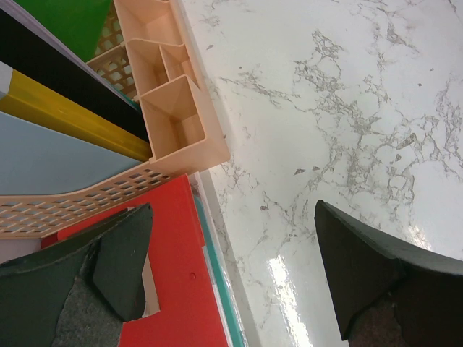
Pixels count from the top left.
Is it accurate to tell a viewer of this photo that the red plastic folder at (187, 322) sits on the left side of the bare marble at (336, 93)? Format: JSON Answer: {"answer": "yes"}
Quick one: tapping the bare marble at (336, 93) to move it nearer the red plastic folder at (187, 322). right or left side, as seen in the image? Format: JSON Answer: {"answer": "right"}
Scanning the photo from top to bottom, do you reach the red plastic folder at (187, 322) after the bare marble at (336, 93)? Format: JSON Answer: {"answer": "yes"}
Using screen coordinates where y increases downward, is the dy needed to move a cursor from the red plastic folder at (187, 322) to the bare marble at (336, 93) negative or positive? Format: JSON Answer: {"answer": "negative"}
